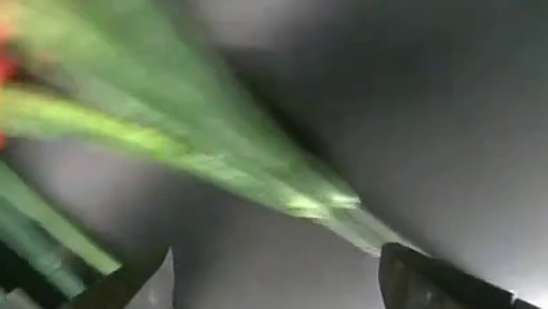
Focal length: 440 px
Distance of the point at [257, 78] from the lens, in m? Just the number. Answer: 0.151
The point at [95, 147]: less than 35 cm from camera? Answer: yes
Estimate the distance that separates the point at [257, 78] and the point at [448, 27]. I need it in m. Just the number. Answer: 0.061
